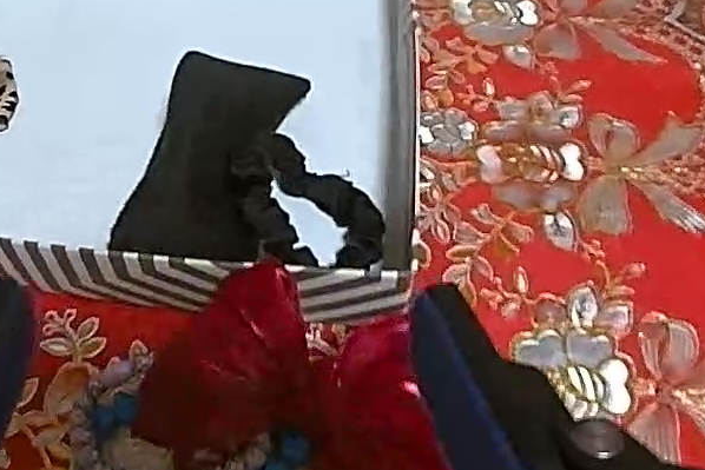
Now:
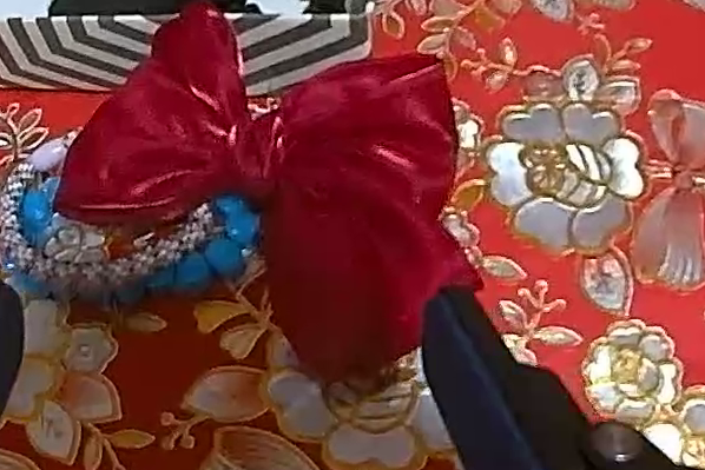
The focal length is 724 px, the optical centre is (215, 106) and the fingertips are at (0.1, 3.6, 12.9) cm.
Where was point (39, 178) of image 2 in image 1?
[104, 392]
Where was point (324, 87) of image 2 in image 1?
[371, 336]
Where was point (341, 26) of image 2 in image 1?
[389, 281]
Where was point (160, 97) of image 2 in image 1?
[224, 333]
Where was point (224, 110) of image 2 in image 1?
[282, 349]
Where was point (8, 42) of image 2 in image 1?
[75, 265]
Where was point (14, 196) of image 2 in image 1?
[86, 412]
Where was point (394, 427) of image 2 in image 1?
out of view
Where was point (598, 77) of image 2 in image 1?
[597, 303]
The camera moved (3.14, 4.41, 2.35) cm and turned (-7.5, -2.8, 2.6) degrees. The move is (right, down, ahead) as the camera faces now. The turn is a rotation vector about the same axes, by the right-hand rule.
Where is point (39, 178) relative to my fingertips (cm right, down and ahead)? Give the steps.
Match in image 1: (104, 392)
Lens distortion: significant, but it mostly cancels in the depth
Without the rotation = (104, 392) rotated by (7.5, 2.8, -2.6) degrees = (154, 290)
Shift in x = 154 − 39 = 115 px
Pixels from centre = 154 − 215 = -61 px
Depth = (focal length × move right − pixels from centre × move ahead) ÷ shift = (724 × 3.14 − (-61) × 2.35) ÷ 115 = (2273.36 − (-143.35)) ÷ 115 = 2416.71 ÷ 115 = 21.0 cm
Right of the camera = (x − centre x) × depth ÷ focal length = (39 − 215) × 21.0 ÷ 724 = -5.1 cm
Down from the camera = (y − centre y) × depth ÷ focal length = (178 − 106) × 21.0 ÷ 724 = 2.1 cm
Offset = (right, down, depth) − fingertips = (-5.1, 2.1, 21.0) − (0.1, 3.6, 12.9) = (-5.2, -1.5, 8.1) cm
Between the fingers? no
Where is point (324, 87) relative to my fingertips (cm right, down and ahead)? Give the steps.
Match in image 1: (371, 336)
Lens distortion: too large to triangulate
Depth ≈ 18.6 cm
Right of the camera = (x − centre x) × depth ÷ focal length = (324 − 215) × 18.6 ÷ 724 = 2.8 cm
Down from the camera = (y − centre y) × depth ÷ focal length = (87 − 106) × 18.6 ÷ 724 = -0.5 cm
Offset = (right, down, depth) − fingertips = (2.8, -0.5, 18.6) − (0.1, 3.6, 12.9) = (2.7, -4.1, 5.7) cm
Between the fingers? no
